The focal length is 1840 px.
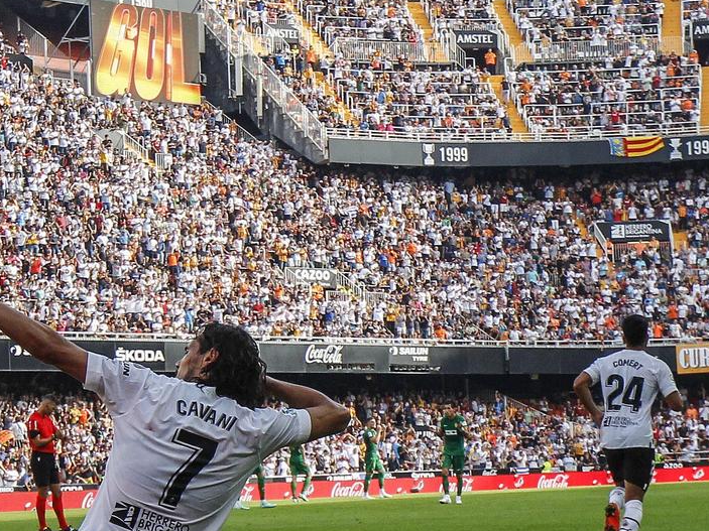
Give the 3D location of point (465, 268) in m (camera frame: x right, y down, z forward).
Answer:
(3.86, 0.13, 66.15)

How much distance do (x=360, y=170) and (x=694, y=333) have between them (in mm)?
12902

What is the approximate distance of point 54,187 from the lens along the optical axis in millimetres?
56568

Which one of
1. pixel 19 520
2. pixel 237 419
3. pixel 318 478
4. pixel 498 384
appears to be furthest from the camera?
pixel 498 384

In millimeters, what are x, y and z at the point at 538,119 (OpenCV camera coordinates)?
(6620, -5309, 69303)

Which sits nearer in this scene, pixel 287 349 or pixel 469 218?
pixel 287 349

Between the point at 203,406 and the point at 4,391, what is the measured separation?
153ft

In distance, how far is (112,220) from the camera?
57.0 m

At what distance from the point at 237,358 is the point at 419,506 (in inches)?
1282

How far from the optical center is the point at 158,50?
213 ft

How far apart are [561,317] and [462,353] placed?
443cm

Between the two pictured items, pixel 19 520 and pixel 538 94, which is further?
pixel 538 94

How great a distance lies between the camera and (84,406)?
54.2 m

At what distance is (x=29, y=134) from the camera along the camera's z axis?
57.8 metres

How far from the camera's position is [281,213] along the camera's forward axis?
63.0m

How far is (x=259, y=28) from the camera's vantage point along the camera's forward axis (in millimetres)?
68327

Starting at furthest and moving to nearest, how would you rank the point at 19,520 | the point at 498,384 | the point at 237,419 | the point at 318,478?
the point at 498,384 → the point at 318,478 → the point at 19,520 → the point at 237,419

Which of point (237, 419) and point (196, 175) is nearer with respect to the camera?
point (237, 419)

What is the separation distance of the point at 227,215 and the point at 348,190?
6.52 m

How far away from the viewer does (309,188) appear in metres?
65.0

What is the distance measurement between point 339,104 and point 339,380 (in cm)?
1058

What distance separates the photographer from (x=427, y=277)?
213ft

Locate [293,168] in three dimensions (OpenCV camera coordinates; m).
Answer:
(-2.14, -3.39, 65.28)
